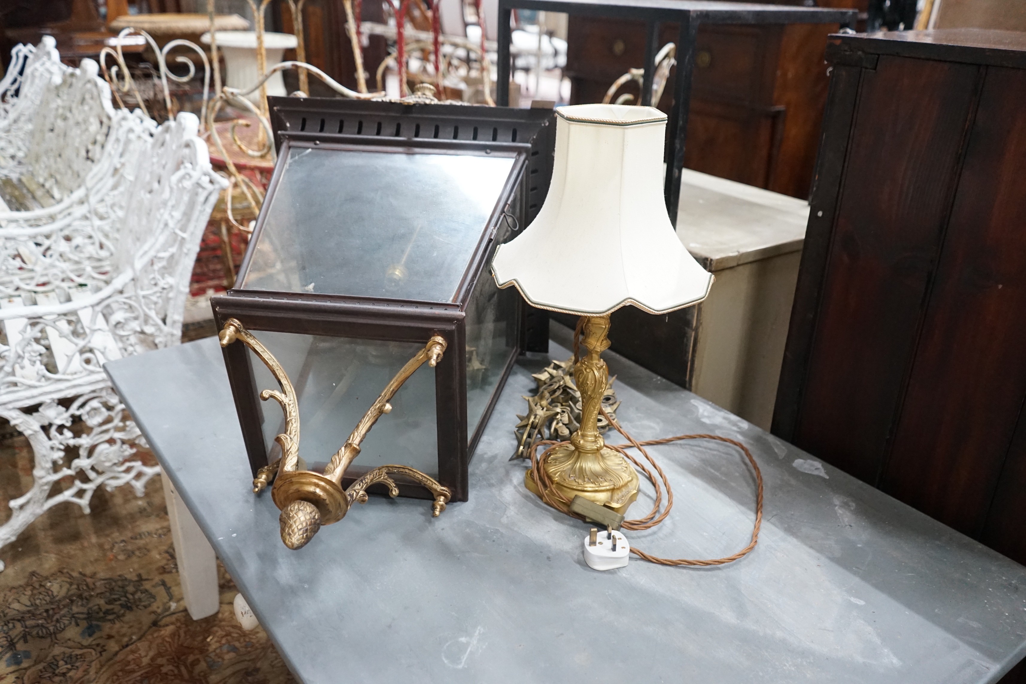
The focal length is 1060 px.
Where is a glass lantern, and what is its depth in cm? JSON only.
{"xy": [385, 279], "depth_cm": 121.6}
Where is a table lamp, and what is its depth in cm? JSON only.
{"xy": [602, 268], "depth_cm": 113.3}
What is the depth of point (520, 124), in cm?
136.8
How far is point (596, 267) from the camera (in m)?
1.13
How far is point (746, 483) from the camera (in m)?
1.37
